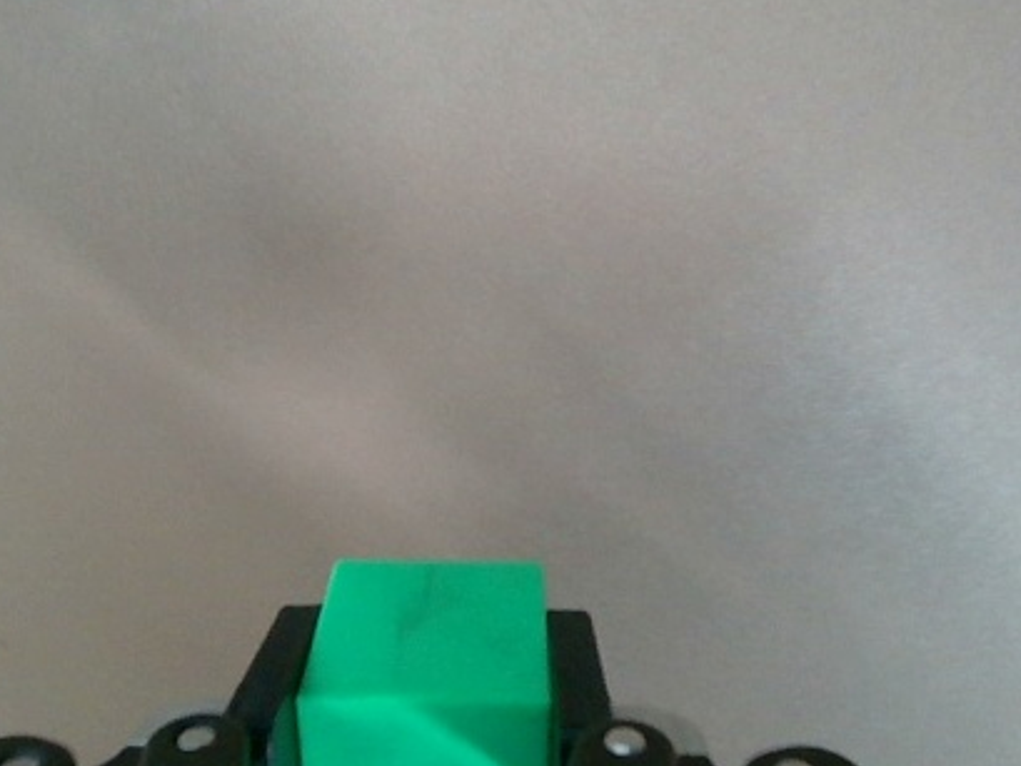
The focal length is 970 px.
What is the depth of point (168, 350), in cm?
24.5
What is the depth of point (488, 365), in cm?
24.5
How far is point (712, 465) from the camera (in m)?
0.252
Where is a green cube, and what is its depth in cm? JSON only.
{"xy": [428, 689], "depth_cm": 12.7}
